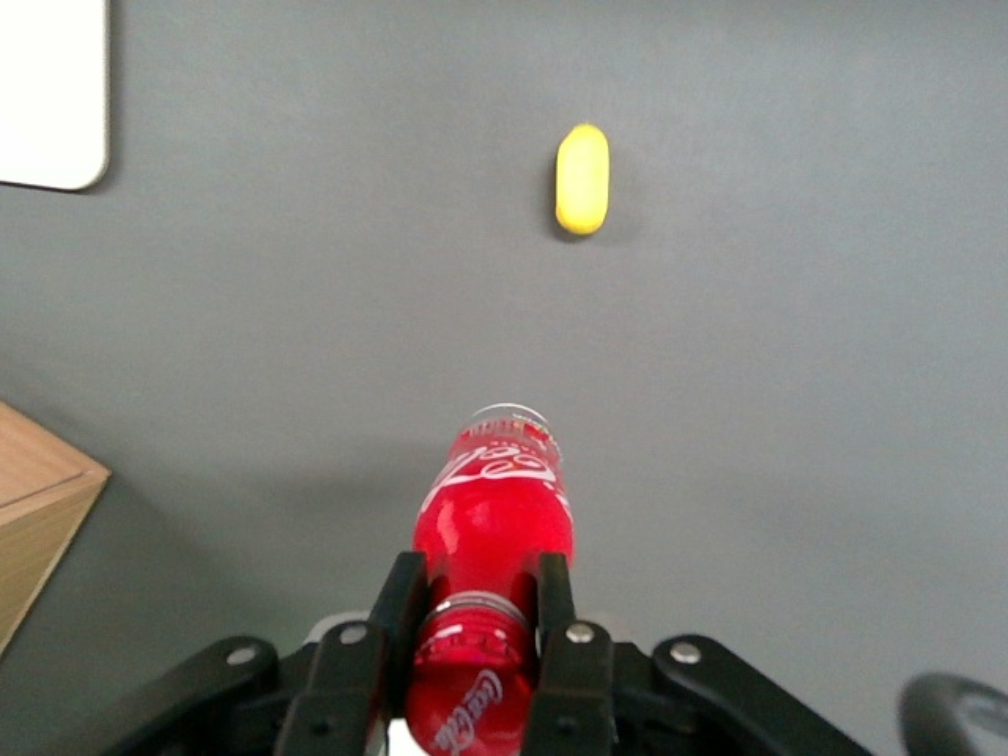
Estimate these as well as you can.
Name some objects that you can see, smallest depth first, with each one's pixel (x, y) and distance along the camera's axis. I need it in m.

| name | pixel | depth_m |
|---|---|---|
| yellow capsule-shaped object | [581, 166] | 0.493 |
| wooden block | [49, 487] | 0.514 |
| white rectangular object | [54, 54] | 0.520 |

